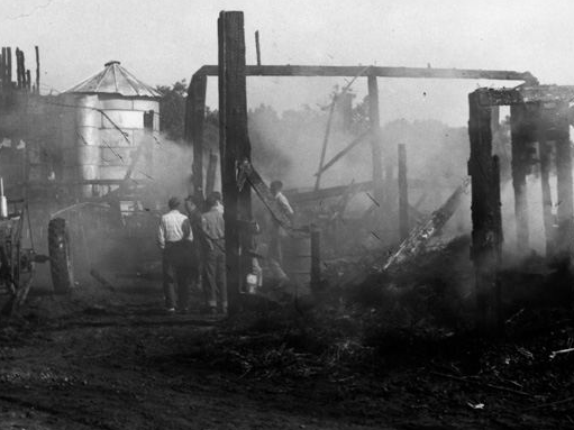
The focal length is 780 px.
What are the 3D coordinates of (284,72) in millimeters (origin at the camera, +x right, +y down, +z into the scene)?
(-45, -2620, 14467)

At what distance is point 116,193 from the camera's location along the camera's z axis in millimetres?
22490

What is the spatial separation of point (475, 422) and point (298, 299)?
3.64 meters

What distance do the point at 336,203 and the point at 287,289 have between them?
26.0 feet

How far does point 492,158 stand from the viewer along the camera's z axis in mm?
8708

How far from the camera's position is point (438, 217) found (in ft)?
34.4

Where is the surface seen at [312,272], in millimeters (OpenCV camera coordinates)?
(346, 773, 10572)

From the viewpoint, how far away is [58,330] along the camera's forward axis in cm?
1106

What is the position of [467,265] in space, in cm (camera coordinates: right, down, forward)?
(236, 66, 1034)

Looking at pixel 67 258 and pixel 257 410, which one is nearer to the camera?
pixel 257 410

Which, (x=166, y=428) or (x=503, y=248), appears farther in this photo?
(x=503, y=248)

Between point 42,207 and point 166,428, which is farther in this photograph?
point 42,207

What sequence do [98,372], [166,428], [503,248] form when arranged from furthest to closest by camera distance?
[503,248] > [98,372] > [166,428]

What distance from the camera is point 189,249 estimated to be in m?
13.1

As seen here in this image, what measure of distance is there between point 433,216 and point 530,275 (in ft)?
6.38

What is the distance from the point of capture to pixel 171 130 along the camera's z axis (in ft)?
138

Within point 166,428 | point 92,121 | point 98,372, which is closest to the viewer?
point 166,428

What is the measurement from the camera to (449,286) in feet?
31.6

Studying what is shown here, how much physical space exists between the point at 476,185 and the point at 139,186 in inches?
768

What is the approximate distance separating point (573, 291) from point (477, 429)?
2546 millimetres

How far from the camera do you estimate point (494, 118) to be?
11.9 meters

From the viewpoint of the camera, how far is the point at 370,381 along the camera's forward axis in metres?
8.13

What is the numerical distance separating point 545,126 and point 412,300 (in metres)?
2.55
